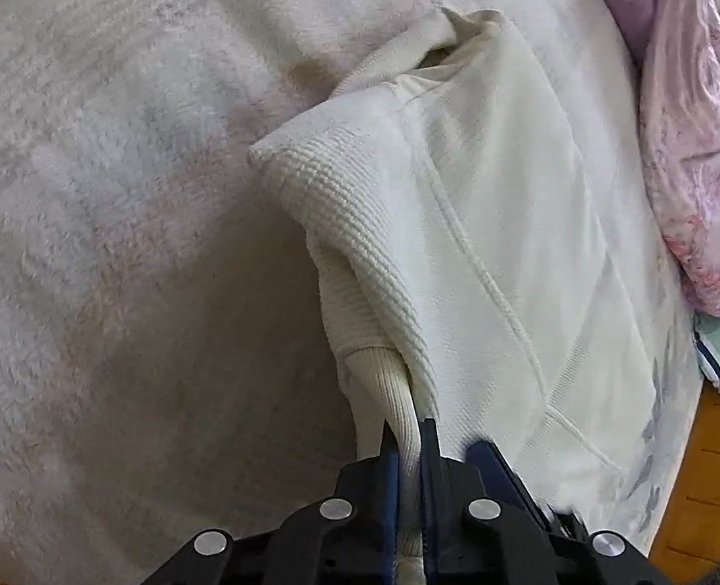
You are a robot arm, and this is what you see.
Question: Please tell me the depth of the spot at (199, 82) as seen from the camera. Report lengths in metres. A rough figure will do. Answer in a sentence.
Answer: The depth of the spot at (199, 82) is 0.15 metres.

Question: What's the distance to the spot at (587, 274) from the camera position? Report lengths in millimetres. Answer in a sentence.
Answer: The distance from the camera to the spot at (587, 274) is 332 millimetres.

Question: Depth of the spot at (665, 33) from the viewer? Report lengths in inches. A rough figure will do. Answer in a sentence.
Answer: The camera sees the spot at (665, 33) at a depth of 16 inches.

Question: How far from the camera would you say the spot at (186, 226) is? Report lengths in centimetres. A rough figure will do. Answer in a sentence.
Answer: From the lens, the spot at (186, 226) is about 15 centimetres away.

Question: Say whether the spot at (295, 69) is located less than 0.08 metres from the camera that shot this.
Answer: No

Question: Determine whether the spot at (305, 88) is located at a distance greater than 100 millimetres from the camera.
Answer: Yes

